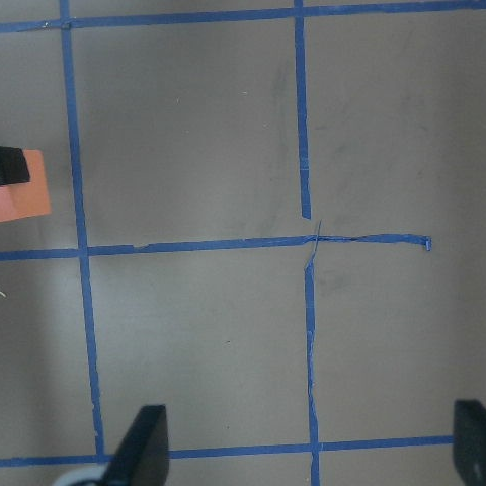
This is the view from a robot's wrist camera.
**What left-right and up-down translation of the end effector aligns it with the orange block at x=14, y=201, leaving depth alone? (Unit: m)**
0.238 metres to the left / 0.069 metres up

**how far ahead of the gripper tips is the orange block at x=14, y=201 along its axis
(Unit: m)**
0.253 metres

